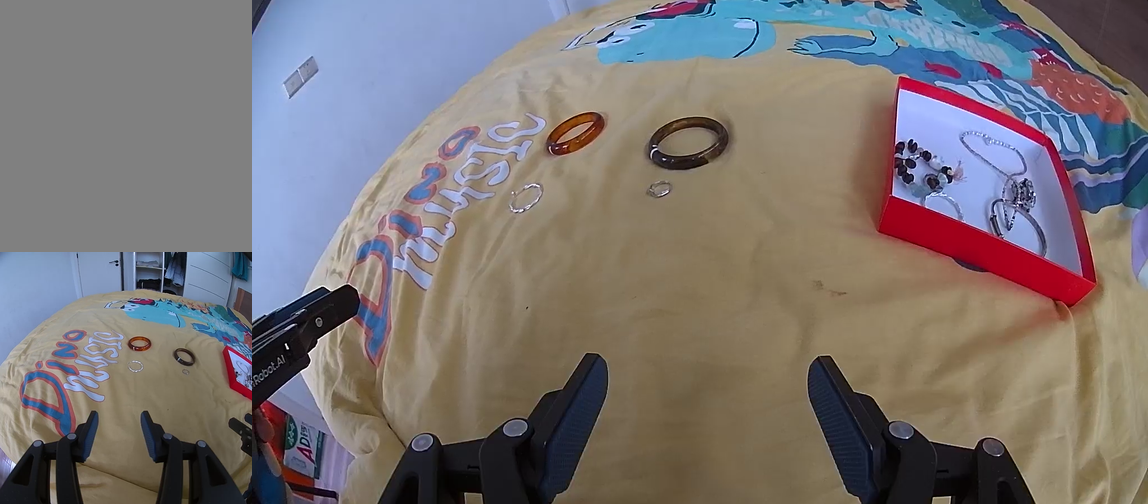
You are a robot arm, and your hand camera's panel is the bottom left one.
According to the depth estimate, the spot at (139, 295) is 84.0 centimetres from the camera.
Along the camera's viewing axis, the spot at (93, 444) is 17.8 centimetres out.
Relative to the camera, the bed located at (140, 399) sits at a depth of 24.5 centimetres.
